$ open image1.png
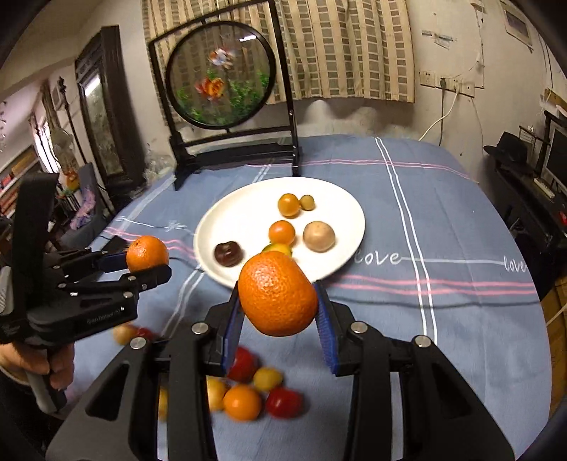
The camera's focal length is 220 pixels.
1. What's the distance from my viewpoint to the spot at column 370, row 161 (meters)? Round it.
roughly 0.46 meters
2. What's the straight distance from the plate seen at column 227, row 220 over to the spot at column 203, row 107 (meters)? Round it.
roughly 0.34 meters
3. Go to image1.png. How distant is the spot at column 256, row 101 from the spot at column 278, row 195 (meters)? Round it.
roughly 0.25 meters
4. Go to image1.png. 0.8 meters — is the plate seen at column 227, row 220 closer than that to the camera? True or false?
true
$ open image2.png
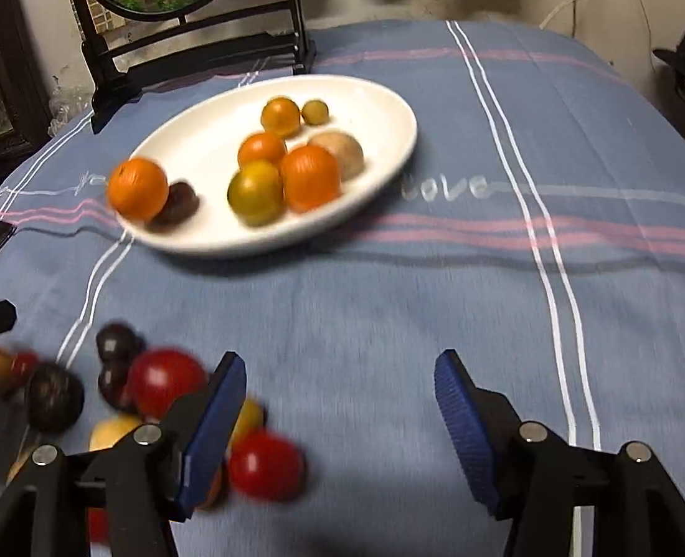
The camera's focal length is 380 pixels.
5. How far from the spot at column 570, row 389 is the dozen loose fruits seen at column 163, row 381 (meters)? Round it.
roughly 0.19 meters
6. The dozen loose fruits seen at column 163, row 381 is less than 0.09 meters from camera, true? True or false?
false
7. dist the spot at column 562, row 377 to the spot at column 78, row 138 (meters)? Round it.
roughly 0.66 meters
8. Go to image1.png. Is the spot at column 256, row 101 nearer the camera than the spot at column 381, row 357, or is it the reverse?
the spot at column 381, row 357
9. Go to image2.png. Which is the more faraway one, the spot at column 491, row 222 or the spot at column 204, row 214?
the spot at column 204, row 214
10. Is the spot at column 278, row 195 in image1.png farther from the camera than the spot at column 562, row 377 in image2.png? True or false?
true
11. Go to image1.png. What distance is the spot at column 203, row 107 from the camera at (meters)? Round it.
roughly 0.48 meters
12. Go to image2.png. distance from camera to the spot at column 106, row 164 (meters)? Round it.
roughly 0.36 meters
